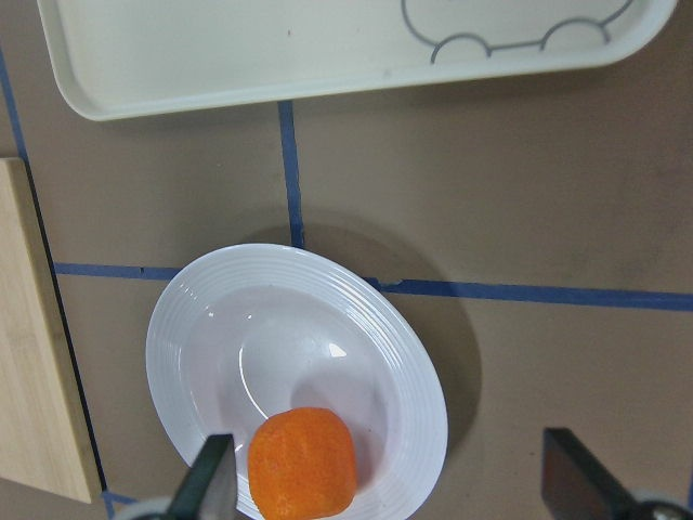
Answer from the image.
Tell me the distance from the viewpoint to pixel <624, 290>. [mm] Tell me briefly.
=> The range from the camera to pixel <624, 290> is 274 millimetres.
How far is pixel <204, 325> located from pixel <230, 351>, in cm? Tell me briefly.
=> The distance separating pixel <204, 325> and pixel <230, 351> is roughly 2.9 centimetres.
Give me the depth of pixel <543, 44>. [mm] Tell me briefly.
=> The depth of pixel <543, 44> is 254 millimetres.
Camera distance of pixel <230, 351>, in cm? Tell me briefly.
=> Measured from the camera, pixel <230, 351> is 36.9 centimetres away.
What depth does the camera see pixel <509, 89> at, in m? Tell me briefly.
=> From the lens, pixel <509, 89> is about 0.266 metres away.
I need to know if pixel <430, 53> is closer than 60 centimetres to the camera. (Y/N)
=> Y
